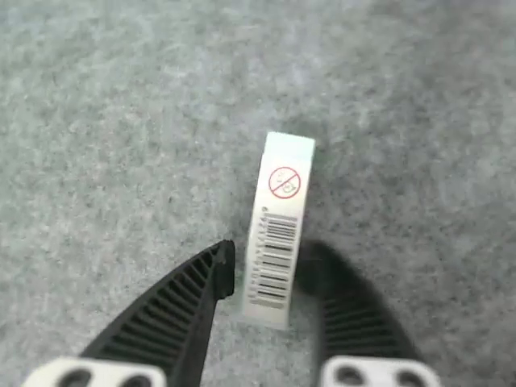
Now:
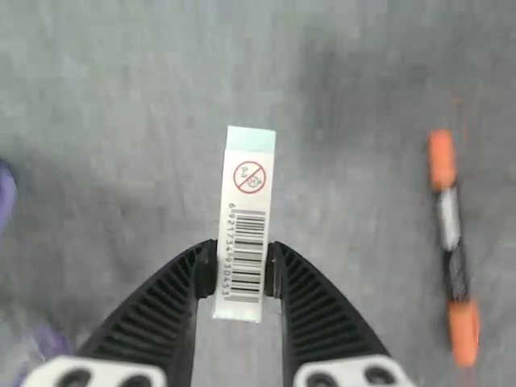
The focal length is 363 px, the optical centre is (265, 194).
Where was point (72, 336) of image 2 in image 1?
out of view
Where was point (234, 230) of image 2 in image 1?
moved
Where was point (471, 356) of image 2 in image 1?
out of view
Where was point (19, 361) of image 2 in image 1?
out of view
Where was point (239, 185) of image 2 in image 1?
moved
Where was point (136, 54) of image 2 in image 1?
[87, 326]
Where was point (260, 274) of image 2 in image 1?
moved
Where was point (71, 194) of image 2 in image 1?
out of view
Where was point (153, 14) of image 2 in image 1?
[105, 272]
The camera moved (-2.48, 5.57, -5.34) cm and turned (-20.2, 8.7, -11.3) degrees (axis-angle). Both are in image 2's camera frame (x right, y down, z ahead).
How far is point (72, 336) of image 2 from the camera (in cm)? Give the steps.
Same point in image 1: out of view, so can't triangulate
Estimated depth ≈ 21.9 cm
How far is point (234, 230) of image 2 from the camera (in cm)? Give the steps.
Same point in image 1: it moved, so can't triangulate
Estimated depth ≈ 12.3 cm
